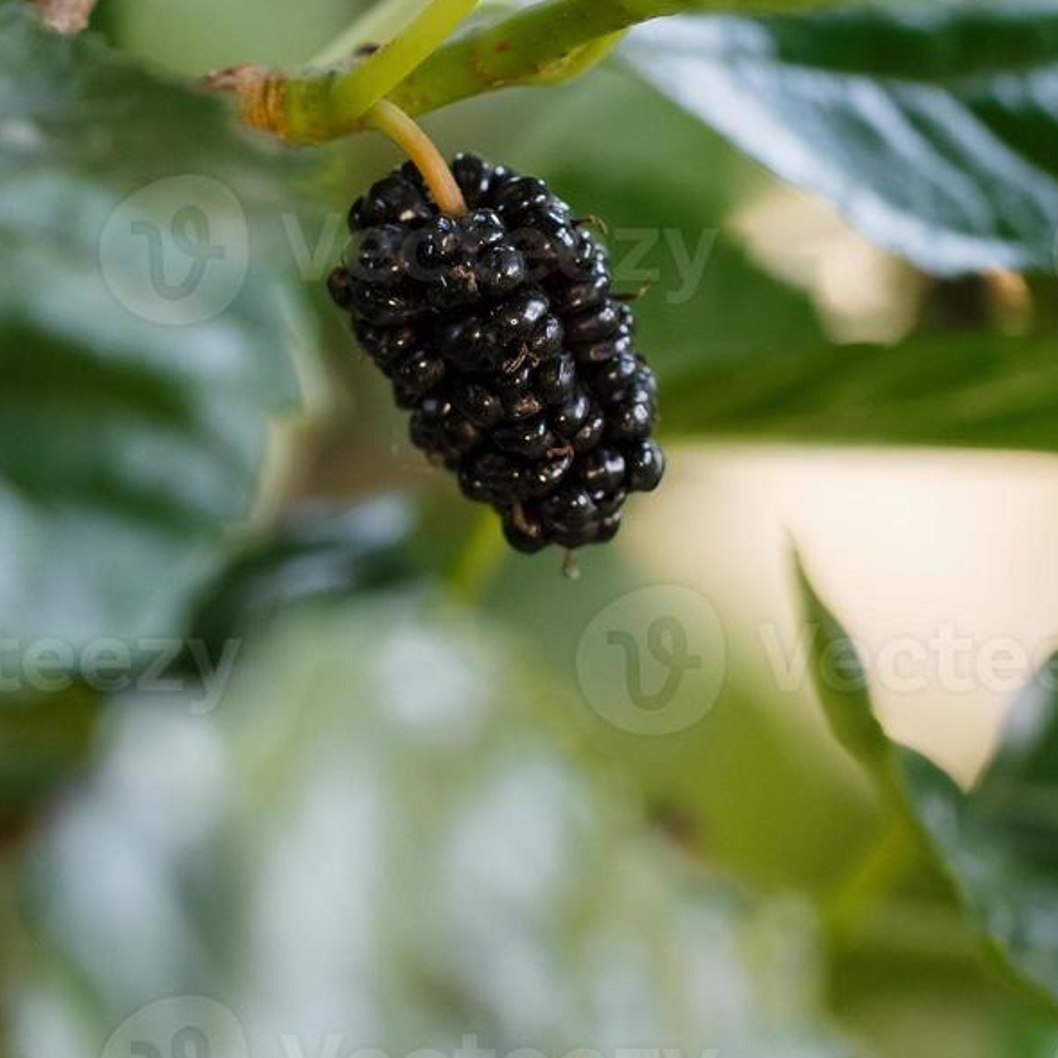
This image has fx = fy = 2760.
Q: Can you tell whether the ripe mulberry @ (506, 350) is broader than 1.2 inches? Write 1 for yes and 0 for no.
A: 0
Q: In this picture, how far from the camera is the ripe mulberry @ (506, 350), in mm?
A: about 148 millimeters
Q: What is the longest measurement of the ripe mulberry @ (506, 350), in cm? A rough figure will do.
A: about 2 centimeters
